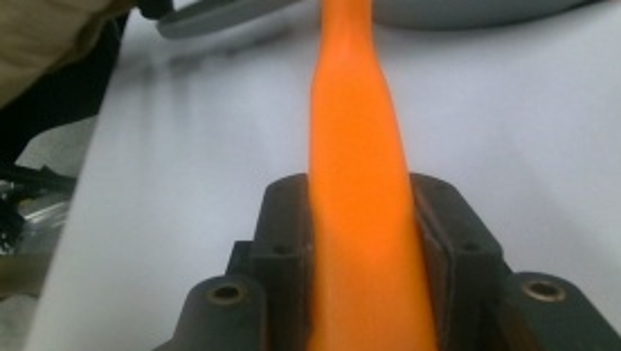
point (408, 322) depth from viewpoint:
7.6 centimetres.
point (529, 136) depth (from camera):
19.9 centimetres.
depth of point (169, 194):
24.6 centimetres.
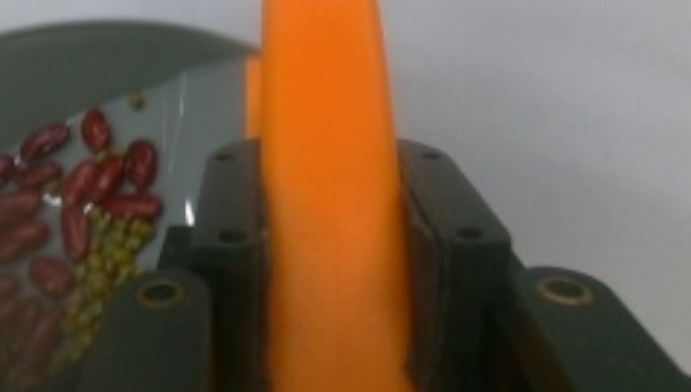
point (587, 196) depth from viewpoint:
17.6 centimetres.
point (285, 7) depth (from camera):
12.1 centimetres.
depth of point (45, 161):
18.3 centimetres.
